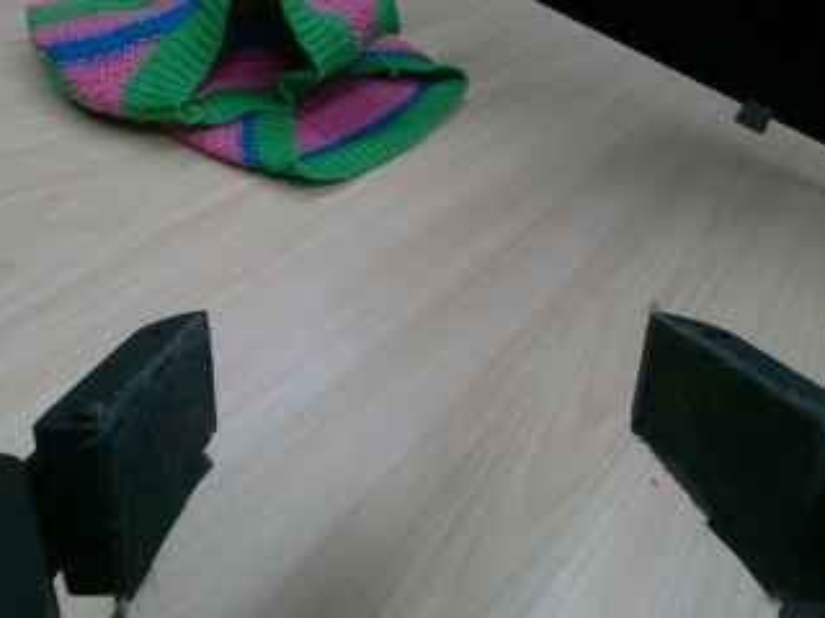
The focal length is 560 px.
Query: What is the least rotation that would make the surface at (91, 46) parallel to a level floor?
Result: Approx. 21 deg
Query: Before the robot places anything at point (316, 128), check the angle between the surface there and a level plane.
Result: Approx. 3 deg
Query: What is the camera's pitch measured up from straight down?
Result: Approx. 44 deg
